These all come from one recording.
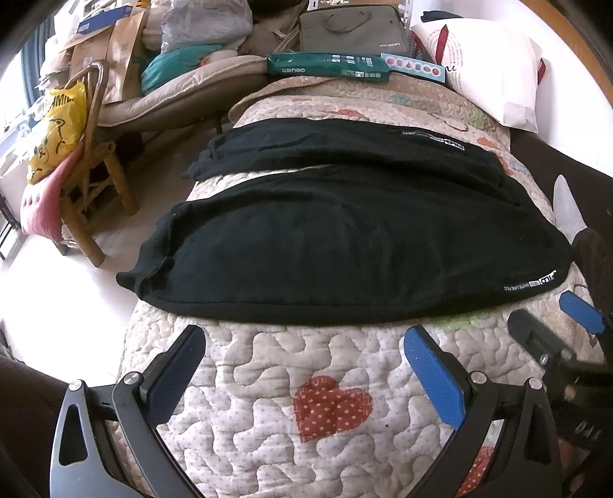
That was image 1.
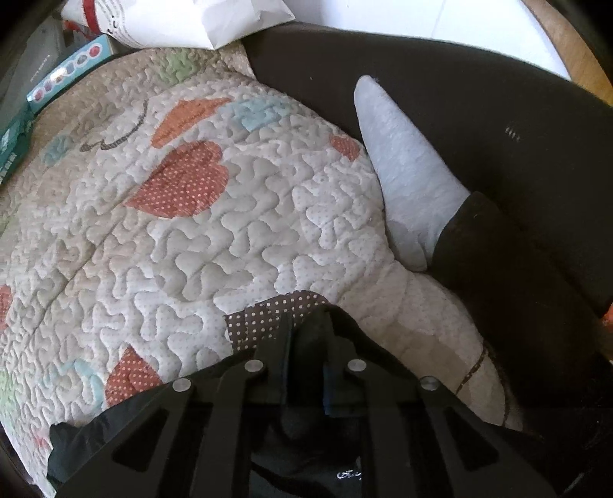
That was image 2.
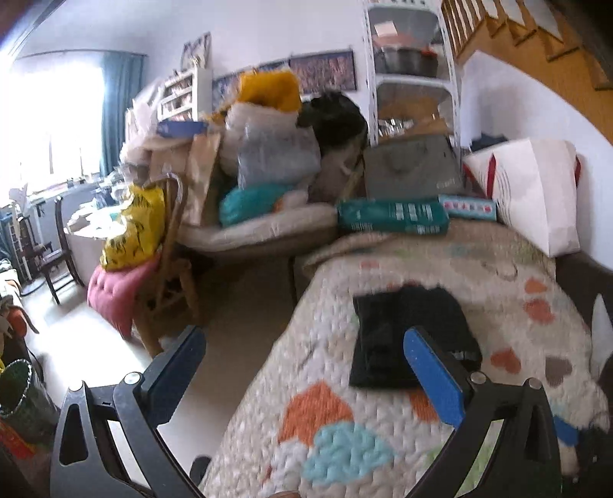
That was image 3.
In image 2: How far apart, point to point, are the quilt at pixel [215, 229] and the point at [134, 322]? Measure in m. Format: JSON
{"result_m": 0.098}
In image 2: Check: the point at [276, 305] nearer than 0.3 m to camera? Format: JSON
{"result": true}
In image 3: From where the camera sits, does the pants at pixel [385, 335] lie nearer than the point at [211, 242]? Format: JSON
{"result": true}
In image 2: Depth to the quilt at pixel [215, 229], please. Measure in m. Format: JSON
{"result_m": 0.170}
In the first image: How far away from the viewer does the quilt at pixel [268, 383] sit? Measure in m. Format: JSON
{"result_m": 0.123}
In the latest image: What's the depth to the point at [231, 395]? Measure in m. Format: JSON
{"result_m": 0.606}
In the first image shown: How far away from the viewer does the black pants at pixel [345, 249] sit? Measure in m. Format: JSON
{"result_m": 0.182}
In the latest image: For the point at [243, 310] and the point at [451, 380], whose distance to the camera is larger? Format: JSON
{"result": "point at [243, 310]"}
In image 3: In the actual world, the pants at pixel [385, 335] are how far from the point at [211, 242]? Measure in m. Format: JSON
{"result_m": 0.597}
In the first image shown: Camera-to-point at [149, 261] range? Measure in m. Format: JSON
{"result_m": 0.181}
